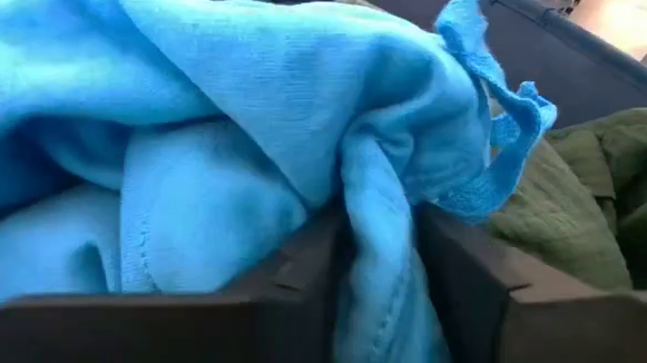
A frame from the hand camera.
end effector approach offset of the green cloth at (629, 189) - 2 inches.
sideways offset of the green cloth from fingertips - 5 inches right.
